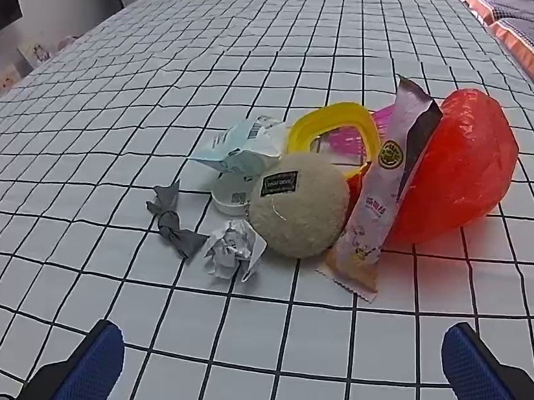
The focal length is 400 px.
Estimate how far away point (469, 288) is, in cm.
23.7
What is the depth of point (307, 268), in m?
0.258
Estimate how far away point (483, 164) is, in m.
0.202
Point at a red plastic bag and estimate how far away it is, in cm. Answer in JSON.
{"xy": [461, 178], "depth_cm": 20.1}
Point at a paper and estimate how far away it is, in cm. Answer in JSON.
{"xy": [234, 245], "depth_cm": 24.2}
